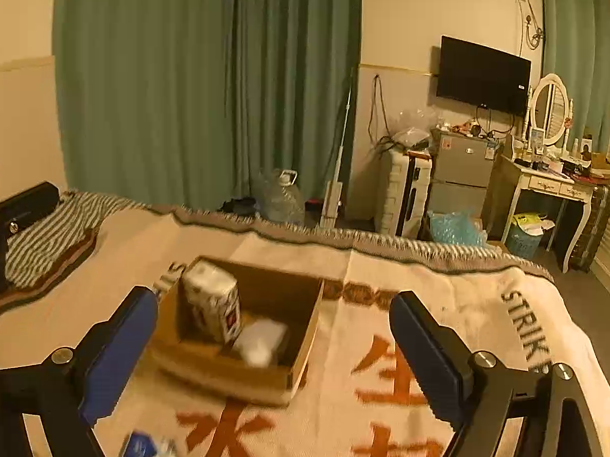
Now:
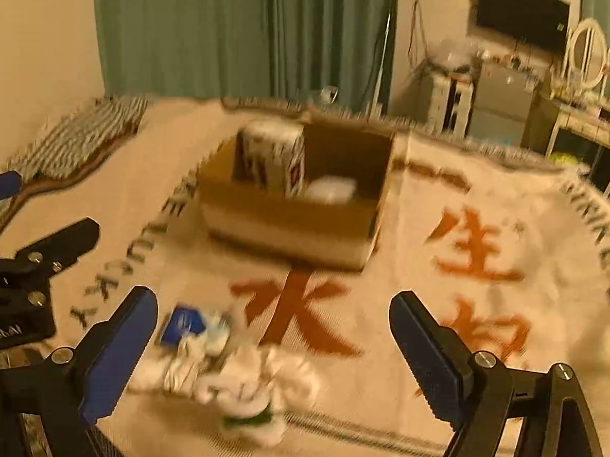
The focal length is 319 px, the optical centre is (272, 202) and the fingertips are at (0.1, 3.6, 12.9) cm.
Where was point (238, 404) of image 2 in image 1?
out of view
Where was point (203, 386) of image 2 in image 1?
out of view
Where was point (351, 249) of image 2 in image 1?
[274, 394]
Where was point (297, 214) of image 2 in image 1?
[226, 370]
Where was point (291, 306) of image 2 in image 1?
[225, 438]
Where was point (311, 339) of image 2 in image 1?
out of view
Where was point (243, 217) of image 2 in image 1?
[183, 365]
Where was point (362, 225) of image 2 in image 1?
[281, 382]
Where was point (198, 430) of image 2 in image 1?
out of view
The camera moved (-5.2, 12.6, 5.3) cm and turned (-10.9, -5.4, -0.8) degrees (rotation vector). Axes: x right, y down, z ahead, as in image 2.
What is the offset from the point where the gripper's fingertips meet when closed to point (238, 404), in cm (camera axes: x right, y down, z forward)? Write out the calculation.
Match in image 1: out of view, so can't triangulate
Depth ≈ 19.7 cm
Right of the camera ≈ -2.5 cm
Down from the camera ≈ 14.7 cm
Offset = (right, down, depth) - fingertips = (-2.5, 14.7, 19.7) - (0.1, 3.6, 12.9) = (-2.6, 11.1, 6.8) cm
Is that point where the fingertips would close? no
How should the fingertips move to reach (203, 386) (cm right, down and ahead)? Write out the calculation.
Match in image 1: out of view, so can't triangulate
Depth ≈ 20.9 cm
Right of the camera ≈ -5.3 cm
Down from the camera ≈ 14.0 cm
Offset = (right, down, depth) - fingertips = (-5.3, 14.0, 20.9) - (0.1, 3.6, 12.9) = (-5.4, 10.4, 8.0) cm
Is that point where the fingertips would close? no
